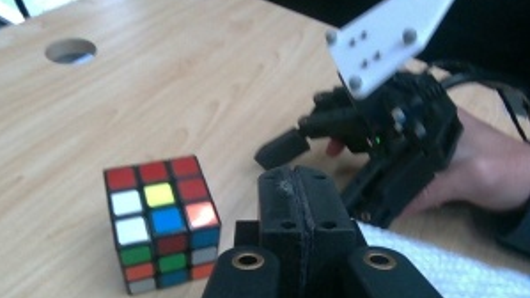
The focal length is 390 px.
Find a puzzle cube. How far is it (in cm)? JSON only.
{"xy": [162, 208], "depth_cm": 21.1}
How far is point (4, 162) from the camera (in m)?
0.291
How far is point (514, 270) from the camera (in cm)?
27.6
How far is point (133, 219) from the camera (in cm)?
20.5
